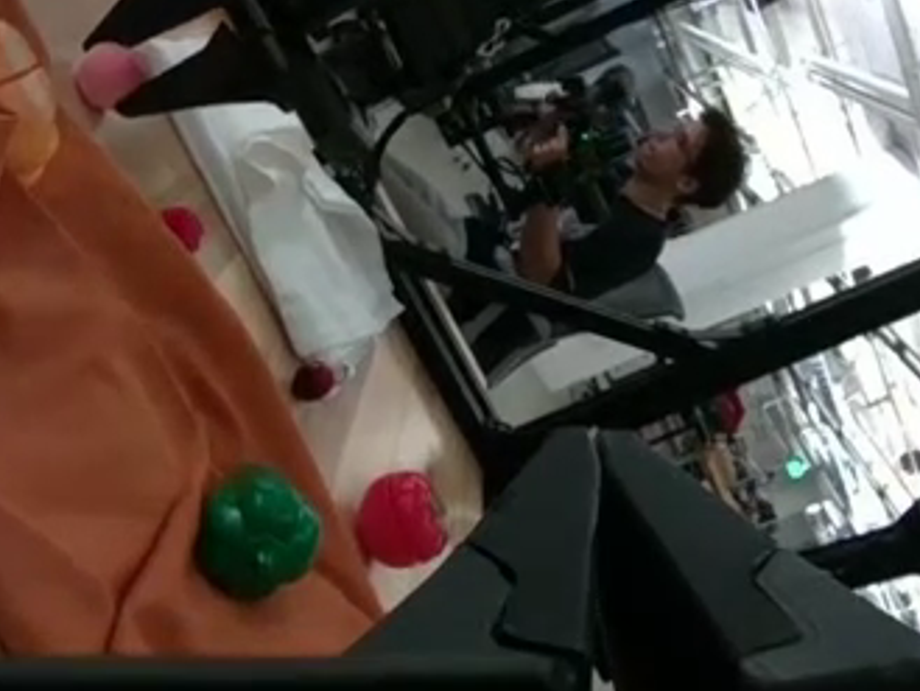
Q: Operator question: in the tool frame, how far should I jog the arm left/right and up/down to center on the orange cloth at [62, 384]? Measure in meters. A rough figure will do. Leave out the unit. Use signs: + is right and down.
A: [-0.17, 0.07]
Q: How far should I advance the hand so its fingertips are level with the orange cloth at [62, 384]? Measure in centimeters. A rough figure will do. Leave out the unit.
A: 19
